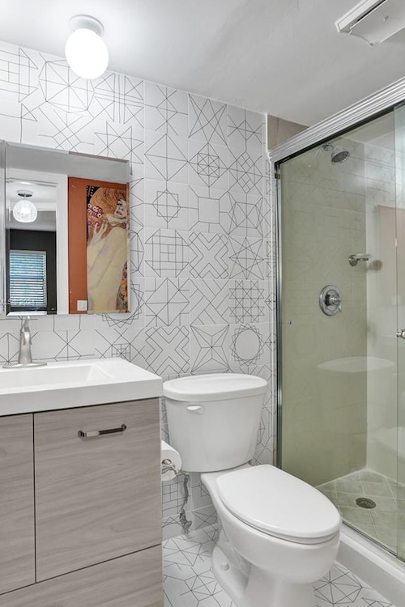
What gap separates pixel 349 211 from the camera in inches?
80.7

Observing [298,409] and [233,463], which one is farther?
[298,409]

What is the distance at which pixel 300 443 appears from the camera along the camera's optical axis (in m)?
2.09

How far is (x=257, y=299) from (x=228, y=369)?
1.31 ft

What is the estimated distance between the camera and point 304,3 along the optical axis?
1326mm

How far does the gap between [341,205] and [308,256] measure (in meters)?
0.31

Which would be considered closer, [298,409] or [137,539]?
[137,539]

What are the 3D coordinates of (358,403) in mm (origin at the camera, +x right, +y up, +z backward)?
(827, -532, -2109)

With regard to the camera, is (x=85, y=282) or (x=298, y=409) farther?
(x=298, y=409)

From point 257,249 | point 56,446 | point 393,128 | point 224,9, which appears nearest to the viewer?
point 56,446

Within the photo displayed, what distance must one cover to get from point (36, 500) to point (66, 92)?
4.85ft

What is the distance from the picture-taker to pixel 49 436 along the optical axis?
3.49 feet

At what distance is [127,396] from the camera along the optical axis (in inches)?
45.6

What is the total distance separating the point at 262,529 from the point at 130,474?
0.44m

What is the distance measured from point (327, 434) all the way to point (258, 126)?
1679 mm

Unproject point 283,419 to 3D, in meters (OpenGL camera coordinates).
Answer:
(0.43, -0.62, -2.10)

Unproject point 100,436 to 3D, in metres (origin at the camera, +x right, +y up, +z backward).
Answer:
(-0.30, -0.39, -1.12)

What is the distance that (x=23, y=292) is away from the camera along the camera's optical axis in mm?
1473

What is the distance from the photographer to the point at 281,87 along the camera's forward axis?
184cm

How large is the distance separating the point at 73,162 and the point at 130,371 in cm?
89

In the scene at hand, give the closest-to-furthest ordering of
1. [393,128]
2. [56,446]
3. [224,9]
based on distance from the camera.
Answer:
1. [56,446]
2. [224,9]
3. [393,128]

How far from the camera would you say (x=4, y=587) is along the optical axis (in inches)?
40.0

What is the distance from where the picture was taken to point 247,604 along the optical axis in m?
1.37
